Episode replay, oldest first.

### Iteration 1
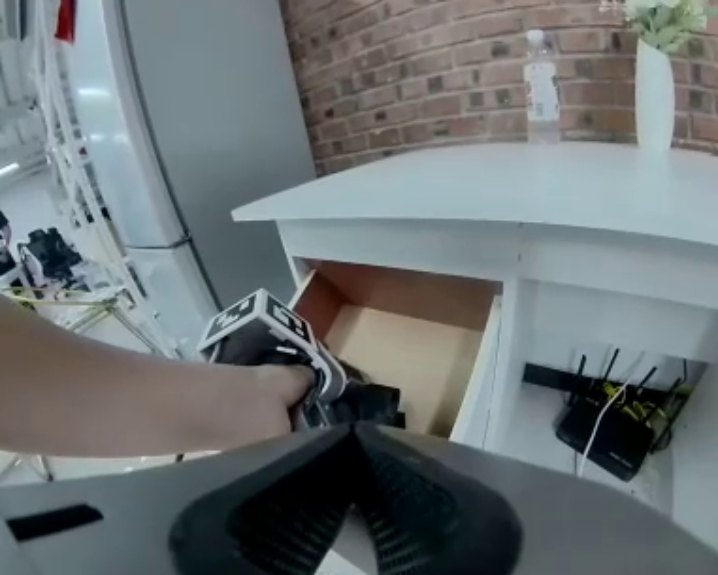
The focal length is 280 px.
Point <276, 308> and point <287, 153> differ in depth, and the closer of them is point <276, 308>.
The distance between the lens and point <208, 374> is 16.8 centimetres.

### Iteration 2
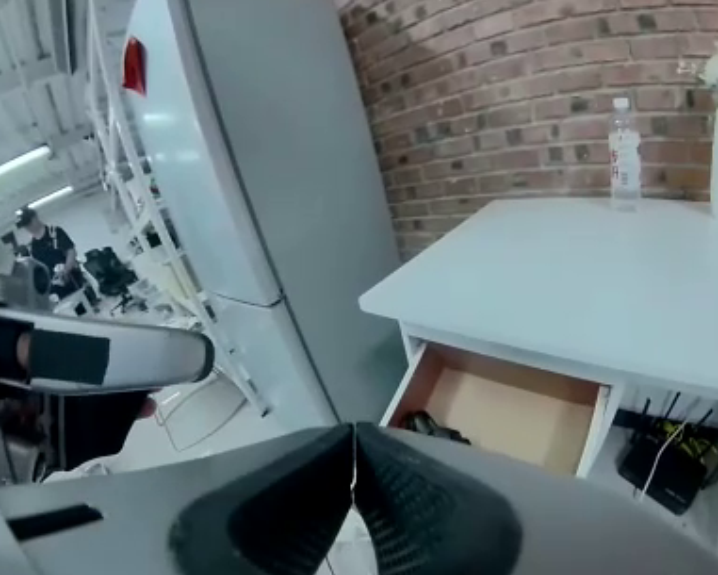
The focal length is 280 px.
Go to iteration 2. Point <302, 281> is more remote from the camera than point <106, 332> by 59.9 centimetres.
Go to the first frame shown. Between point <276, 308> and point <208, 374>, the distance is 9.3 centimetres.
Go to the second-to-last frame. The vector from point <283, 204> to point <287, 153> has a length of 54.6 centimetres.
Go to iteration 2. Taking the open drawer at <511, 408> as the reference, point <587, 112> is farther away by 7.0 centimetres.
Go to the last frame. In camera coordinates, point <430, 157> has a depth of 81.2 centimetres.
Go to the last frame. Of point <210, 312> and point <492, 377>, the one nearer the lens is point <492, 377>.
